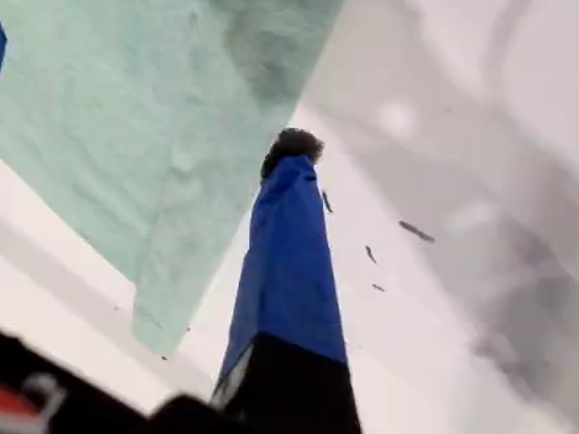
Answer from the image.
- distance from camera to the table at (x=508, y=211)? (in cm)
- around 24.1 cm
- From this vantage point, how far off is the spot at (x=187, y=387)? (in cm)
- around 39.2 cm
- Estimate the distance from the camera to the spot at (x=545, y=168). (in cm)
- around 22.6 cm
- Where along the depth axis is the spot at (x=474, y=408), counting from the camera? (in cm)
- around 29.9 cm
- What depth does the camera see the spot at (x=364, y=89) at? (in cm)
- around 23.9 cm
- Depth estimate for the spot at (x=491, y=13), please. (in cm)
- around 20.7 cm
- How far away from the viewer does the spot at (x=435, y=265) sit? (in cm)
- around 26.8 cm
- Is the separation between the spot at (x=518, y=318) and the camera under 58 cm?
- yep
